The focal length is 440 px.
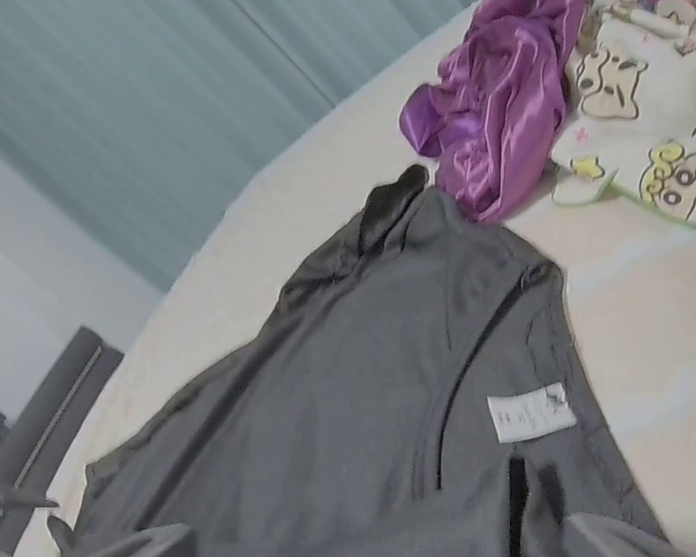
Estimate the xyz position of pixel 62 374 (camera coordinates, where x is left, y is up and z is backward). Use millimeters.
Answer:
(1433, -457, -1942)

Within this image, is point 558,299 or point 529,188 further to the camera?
point 529,188

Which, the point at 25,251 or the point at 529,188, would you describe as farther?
the point at 25,251

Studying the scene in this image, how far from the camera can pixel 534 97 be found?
0.23 m

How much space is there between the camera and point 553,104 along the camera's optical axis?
0.22 meters

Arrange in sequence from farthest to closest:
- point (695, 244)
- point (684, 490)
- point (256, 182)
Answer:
point (256, 182) > point (695, 244) > point (684, 490)

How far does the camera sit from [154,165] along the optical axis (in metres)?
2.02

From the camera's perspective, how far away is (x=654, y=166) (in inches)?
7.31

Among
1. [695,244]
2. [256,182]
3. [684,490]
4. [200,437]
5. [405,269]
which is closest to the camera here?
[684,490]

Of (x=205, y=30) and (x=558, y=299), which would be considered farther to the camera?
(x=205, y=30)

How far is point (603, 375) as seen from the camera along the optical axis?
0.15 m

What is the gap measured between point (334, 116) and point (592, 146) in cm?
110.7

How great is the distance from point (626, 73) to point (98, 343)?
245.9 cm

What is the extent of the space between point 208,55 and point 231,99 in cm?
20.4

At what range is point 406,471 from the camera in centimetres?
18.3

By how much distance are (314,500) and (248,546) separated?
4.6 centimetres

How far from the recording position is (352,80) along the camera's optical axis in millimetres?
1602

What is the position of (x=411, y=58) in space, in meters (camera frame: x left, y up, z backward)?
(-0.159, 0.571, -1.068)

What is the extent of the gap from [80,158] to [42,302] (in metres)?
0.78

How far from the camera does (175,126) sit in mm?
1870

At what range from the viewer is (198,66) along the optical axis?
167.5cm

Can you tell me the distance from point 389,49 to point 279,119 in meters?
0.53

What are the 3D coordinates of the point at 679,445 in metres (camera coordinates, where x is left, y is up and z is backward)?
(-0.108, -0.053, -0.114)
